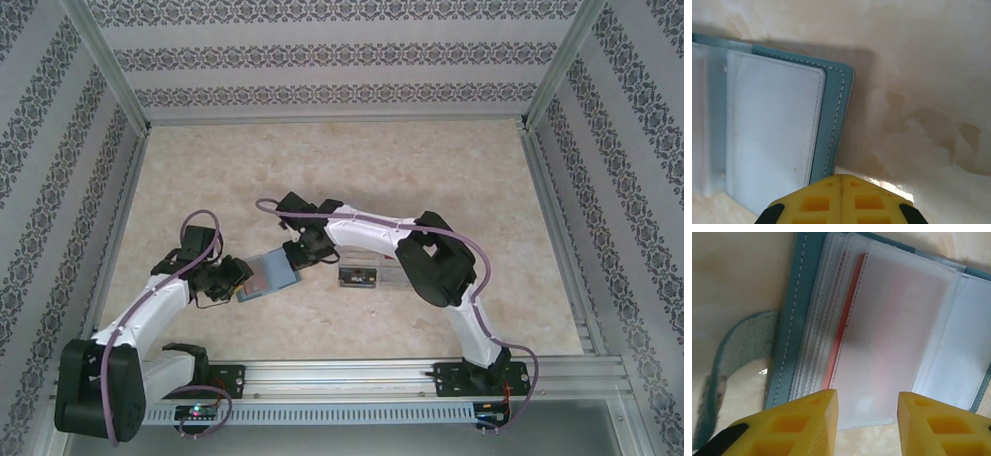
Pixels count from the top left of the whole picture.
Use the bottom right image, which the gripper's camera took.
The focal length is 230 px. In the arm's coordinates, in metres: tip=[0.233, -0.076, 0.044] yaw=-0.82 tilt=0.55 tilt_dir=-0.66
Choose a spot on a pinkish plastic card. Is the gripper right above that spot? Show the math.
Pinkish plastic card: at (899, 304)
Where the gripper would land: (845, 375)
Gap right in the picture: about 0.029 m
Gap up in the picture: about 0.032 m
Picture right, in the arm's axes = (cos(yaw), sin(yaw)) = (cos(-0.82), sin(-0.82)) = (0.682, -0.731)
Picture up, in the arm's axes = (-sin(yaw), cos(yaw)) = (0.731, 0.682)
Move = gap right * picture right + gap up * picture up = 0.029 * (0.682, -0.731) + 0.032 * (0.731, 0.682) = (0.043, 0.001) m
Goal = tip + move = (0.233, -0.076) + (0.043, 0.001) = (0.276, -0.075) m
Distance to move = sqrt(0.043^2 + 0.001^2) = 0.043 m
Lined up (within 0.02 m)? 0.043 >= 0.02, so no
